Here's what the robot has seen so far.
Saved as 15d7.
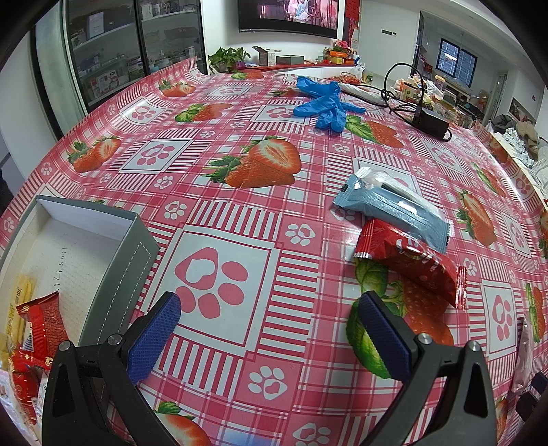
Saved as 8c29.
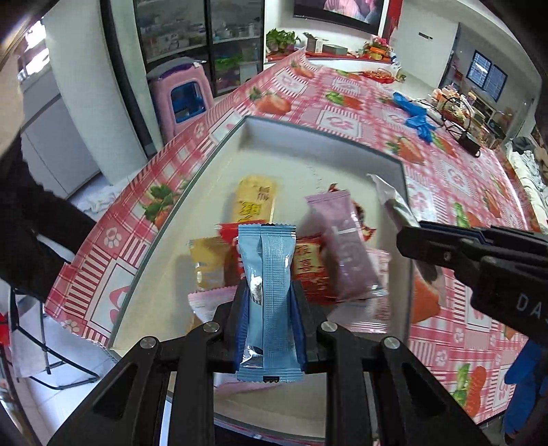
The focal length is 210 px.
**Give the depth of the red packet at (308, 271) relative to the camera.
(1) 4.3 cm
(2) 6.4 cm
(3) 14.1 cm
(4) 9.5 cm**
(3) 14.1 cm

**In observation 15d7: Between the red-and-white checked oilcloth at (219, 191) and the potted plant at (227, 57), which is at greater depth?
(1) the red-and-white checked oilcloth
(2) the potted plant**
(2) the potted plant

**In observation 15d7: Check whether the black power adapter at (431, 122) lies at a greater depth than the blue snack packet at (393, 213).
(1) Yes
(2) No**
(1) Yes

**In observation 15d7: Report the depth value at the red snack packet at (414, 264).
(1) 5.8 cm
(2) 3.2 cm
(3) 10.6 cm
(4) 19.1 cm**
(3) 10.6 cm

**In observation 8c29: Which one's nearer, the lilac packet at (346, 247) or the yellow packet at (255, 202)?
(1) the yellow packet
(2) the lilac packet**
(2) the lilac packet

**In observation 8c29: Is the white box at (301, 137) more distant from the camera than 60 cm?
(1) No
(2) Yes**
(1) No

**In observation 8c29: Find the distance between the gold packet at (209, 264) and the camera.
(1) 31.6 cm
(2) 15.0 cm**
(2) 15.0 cm

